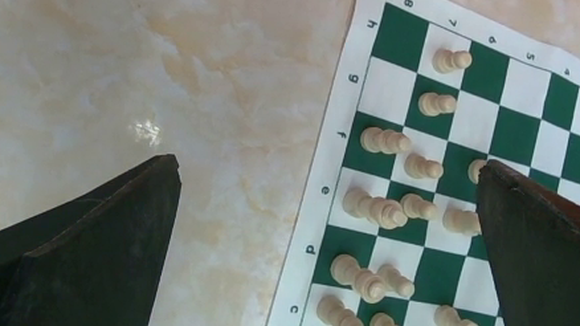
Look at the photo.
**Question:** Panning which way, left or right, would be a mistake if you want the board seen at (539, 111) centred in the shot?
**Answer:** Left

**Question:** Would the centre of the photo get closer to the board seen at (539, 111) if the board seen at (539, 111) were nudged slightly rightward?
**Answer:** No

